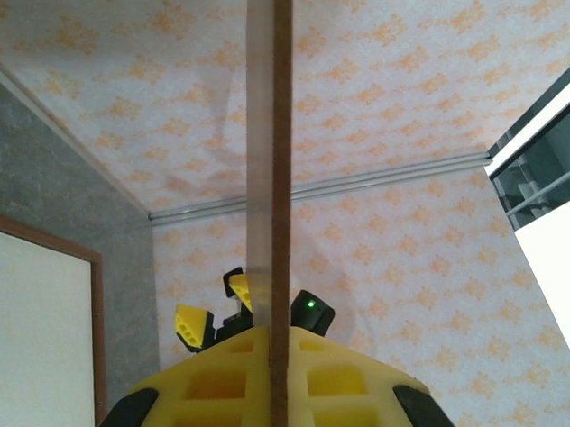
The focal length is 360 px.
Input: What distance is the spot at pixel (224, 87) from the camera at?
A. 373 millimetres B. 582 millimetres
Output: B.
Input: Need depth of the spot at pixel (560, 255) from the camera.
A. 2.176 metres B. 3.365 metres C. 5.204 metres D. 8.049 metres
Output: A.
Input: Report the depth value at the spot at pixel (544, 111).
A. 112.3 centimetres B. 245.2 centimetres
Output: B.
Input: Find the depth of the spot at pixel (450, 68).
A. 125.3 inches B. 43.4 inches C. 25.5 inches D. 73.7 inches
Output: C.
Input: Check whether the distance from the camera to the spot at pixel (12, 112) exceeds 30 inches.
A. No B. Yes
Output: A.
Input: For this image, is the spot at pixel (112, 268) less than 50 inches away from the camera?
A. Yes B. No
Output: A.
